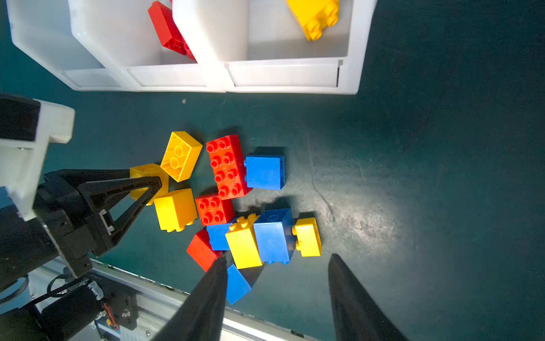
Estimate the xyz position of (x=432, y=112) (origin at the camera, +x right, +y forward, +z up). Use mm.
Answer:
(132, 159, 36)

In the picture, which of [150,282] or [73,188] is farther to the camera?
[150,282]

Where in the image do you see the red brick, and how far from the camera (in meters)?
(165, 26), 0.195 meters

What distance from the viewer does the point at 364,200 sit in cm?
18.5

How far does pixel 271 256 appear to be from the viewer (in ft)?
0.630

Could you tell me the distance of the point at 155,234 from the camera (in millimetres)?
289

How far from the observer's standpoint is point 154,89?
210 mm

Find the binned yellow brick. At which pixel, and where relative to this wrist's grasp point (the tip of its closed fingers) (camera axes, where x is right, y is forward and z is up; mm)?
(315, 15), offset (34, 55, 156)

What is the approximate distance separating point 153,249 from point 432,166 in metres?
0.369

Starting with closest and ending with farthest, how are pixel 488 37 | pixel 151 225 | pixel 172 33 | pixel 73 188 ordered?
pixel 488 37 < pixel 73 188 < pixel 172 33 < pixel 151 225

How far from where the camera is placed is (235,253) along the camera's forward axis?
0.206 meters

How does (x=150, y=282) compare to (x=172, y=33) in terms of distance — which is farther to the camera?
(x=150, y=282)

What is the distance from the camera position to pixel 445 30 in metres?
0.149

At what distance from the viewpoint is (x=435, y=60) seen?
6.04 inches

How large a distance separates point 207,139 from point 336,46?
17.0 centimetres

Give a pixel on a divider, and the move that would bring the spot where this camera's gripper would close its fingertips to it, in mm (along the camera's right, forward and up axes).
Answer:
(206,35), offset (-50, 50, 138)

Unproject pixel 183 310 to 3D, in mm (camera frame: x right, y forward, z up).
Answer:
(-30, 63, -47)

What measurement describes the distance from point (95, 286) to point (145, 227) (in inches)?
6.48

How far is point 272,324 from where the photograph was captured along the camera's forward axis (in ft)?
0.790

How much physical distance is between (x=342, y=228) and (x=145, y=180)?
0.732 feet
